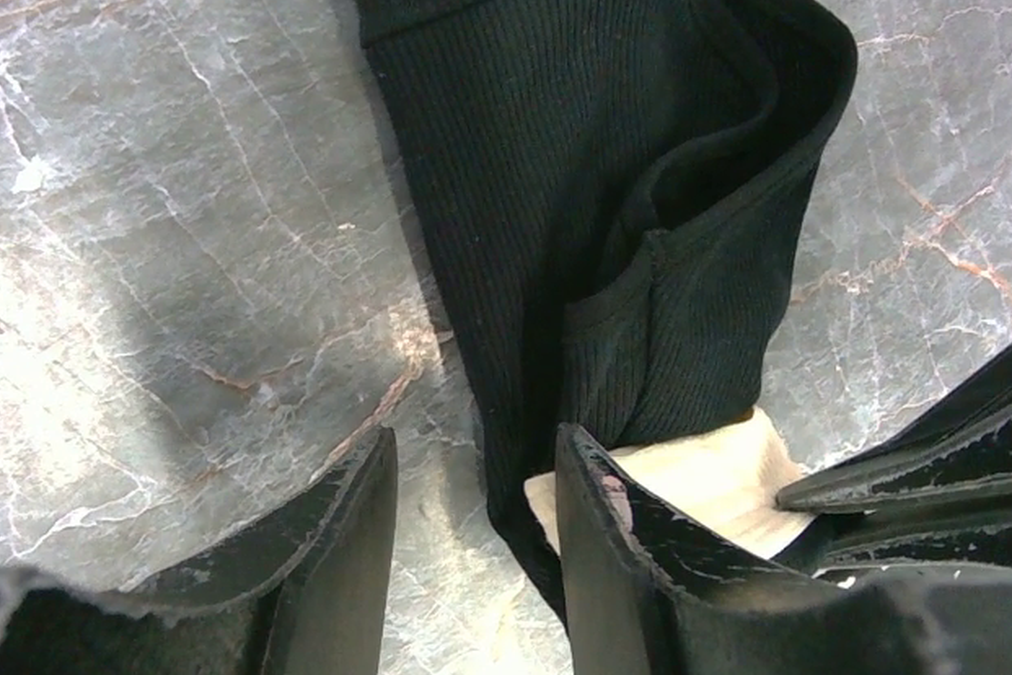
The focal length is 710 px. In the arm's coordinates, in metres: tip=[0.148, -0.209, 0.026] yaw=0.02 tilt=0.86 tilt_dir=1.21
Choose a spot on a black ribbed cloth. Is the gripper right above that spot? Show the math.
Black ribbed cloth: at (613, 92)
Where the gripper would land: (444, 426)
Error right in the image ≈ 0.041 m
Error up in the image ≈ 0.078 m
Image right, in the arm's axes = (cos(yaw), sin(yaw)) = (cos(0.02), sin(0.02)) = (1.000, 0.020)
Image up, in the arm's axes = (-sin(yaw), cos(yaw)) = (-0.020, 1.000)
Move = error right × image right + error up × image up = 0.041 × (1.000, 0.020) + 0.078 × (-0.020, 1.000) = (0.039, 0.079) m
Target = tip + move = (0.148, -0.209) + (0.039, 0.079) = (0.187, -0.130) m
Distance to move = √(0.039² + 0.079²) = 0.088 m
Lined up (within 0.02 m)? 0.088 ≥ 0.02, so no
